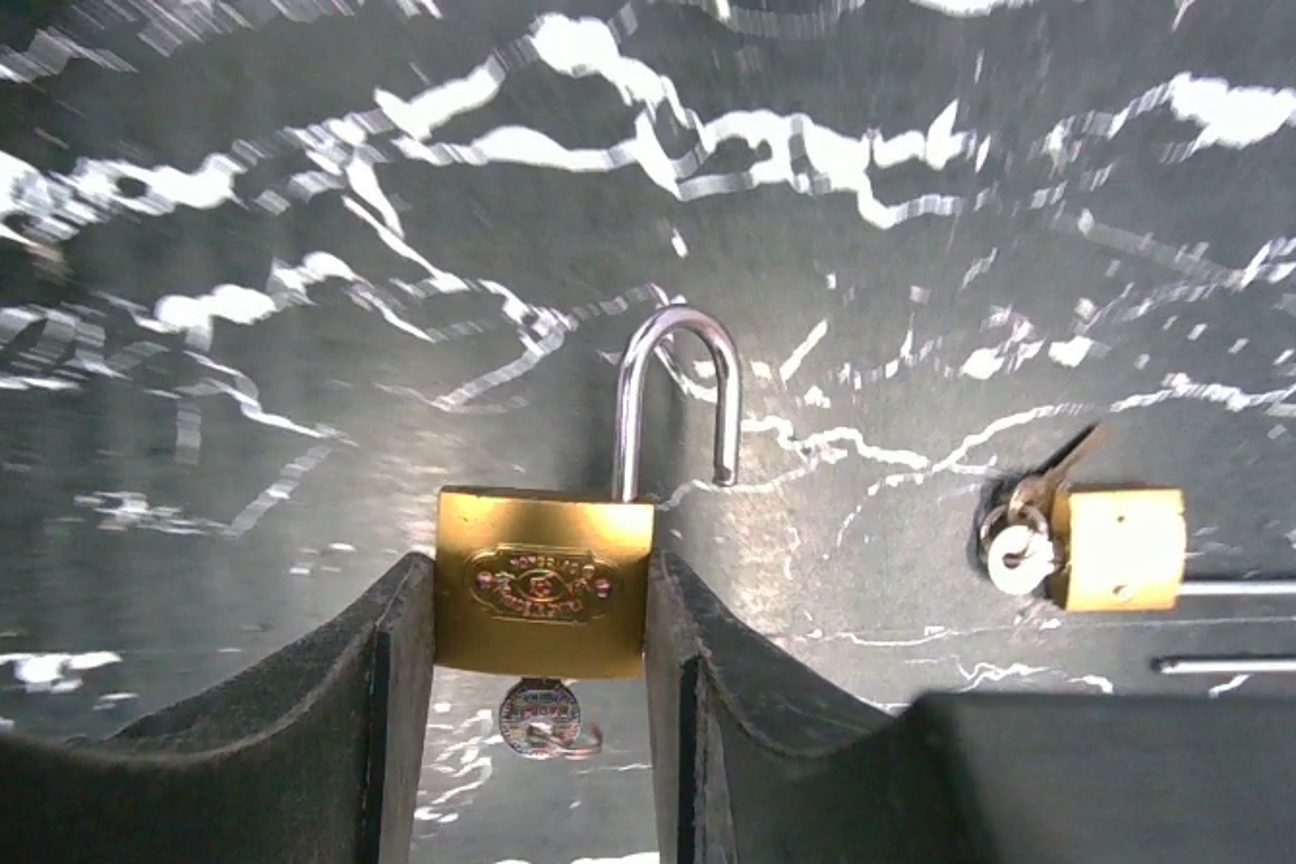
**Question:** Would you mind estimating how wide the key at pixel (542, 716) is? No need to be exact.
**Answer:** The width across the key at pixel (542, 716) works out to 16 millimeters.

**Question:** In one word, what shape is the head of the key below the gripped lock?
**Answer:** Round

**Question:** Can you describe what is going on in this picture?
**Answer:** A dark gripper holds a brass-coloured padlock with its shackle open and a key in the bottom. Another brass-coloured padlock with keys lies off to the right. The surface behind them is dark with white, marble-like veins.

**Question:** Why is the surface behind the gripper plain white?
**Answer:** It isn't plain white; it is dark with white veins running across it.

